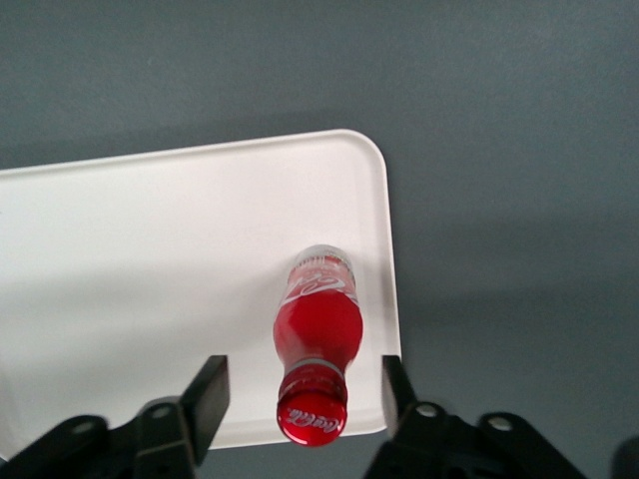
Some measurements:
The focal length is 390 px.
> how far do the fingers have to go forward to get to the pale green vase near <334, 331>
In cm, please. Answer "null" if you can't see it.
null
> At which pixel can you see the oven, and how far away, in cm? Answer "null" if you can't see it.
null
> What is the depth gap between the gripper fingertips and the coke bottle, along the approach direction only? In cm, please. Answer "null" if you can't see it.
4.1 cm
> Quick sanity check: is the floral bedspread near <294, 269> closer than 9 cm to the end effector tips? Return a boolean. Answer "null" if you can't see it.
null
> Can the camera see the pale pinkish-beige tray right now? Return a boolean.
True
